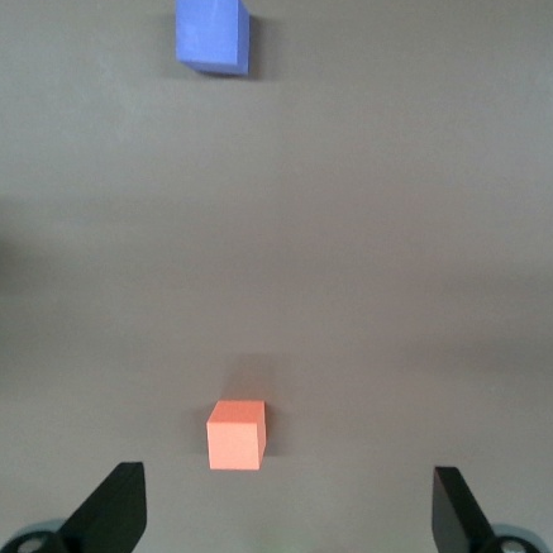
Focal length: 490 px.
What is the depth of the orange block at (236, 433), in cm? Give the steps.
True span ~ 8.3 cm
Opposite edges: (236, 400), (236, 468)
Span in pixels = 468 - 400 = 68 px
Distance = focal length * true span / span in pixels = 490 * 8.3 / 68 = 59.8 cm
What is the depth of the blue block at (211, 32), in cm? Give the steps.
True span ~ 7.0 cm
Opposite edges: (176, 32), (248, 32)
Span in pixels = 248 - 176 = 72 px
Distance = focal length * true span / span in pixels = 490 * 7.0 / 72 = 47.6 cm
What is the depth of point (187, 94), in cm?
53.3
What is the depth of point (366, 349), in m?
0.61
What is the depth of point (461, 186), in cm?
55.5
